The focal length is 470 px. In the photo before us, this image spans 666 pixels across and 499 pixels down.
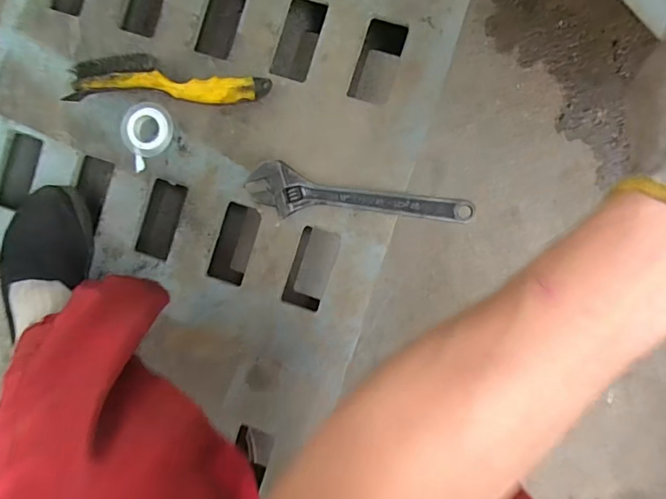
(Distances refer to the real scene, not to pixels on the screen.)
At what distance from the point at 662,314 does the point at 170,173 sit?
0.577m

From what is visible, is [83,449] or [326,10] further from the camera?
[326,10]

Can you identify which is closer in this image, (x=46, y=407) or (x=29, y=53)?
(x=46, y=407)

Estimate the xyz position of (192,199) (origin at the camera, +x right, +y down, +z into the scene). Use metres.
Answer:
(-0.190, -0.067, 0.644)

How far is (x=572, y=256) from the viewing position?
226 mm

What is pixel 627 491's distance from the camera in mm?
1078

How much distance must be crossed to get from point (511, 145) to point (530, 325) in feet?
2.760

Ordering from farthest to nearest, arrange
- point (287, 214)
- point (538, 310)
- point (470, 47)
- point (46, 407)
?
point (470, 47), point (287, 214), point (46, 407), point (538, 310)

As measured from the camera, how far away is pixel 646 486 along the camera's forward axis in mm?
1069

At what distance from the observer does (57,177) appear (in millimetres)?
641

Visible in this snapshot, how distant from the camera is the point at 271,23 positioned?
0.623 m

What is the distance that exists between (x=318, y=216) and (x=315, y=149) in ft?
0.293

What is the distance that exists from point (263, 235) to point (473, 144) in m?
0.541

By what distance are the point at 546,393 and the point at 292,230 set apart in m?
0.448

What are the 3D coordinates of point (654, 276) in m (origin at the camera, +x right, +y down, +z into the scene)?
(0.146, 0.012, 0.215)

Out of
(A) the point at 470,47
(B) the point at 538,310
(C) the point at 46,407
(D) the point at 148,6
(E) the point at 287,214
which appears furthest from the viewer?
(A) the point at 470,47

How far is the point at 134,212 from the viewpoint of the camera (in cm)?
64.4

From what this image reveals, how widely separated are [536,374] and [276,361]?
0.452 m

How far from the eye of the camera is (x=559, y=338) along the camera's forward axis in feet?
0.716

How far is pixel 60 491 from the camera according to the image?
246 mm

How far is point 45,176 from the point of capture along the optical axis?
2.115 ft

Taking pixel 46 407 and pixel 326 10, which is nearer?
pixel 46 407

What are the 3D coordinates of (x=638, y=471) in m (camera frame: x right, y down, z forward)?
(0.689, 0.502, 1.068)
